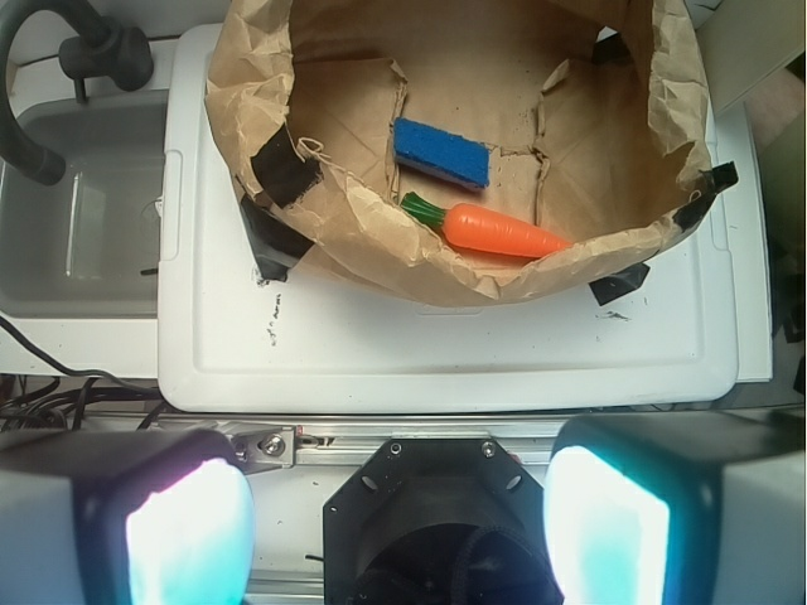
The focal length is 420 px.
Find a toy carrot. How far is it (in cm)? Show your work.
Pixel: (505, 232)
Endpoints: (480, 251), (488, 209)
Span in pixels = sqrt((488 - 480)^2 + (251 - 209)^2) = 43 px
Real span ≈ 2.8 cm
Distance from the camera = focal length * real span / span in pixels = 420 * 2.8 / 43 = 27.3 cm
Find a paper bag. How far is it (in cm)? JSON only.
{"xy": [377, 246], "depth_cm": 17.1}
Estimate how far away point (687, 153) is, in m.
0.190
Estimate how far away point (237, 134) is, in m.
0.186
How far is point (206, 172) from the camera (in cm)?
29.9
